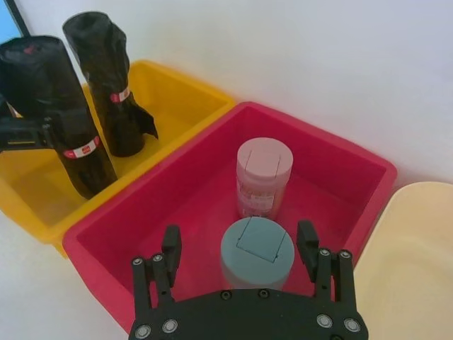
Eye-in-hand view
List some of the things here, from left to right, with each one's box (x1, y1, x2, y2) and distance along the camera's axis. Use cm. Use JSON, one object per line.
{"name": "yellow plastic bin", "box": [0, 61, 235, 256], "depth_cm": 31.2}
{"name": "black wrapped bottle", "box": [0, 36, 117, 198], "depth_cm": 20.2}
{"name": "black wrapped bottle", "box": [63, 12, 158, 157], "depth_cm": 25.0}
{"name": "red plastic bin", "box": [64, 103, 396, 332], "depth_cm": 30.3}
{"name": "blue-lidded container", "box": [221, 217, 294, 290], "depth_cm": 18.2}
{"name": "pink-lidded container", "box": [236, 137, 293, 220], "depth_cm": 23.8}
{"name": "beige plastic bin", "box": [355, 182, 453, 340], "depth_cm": 25.4}

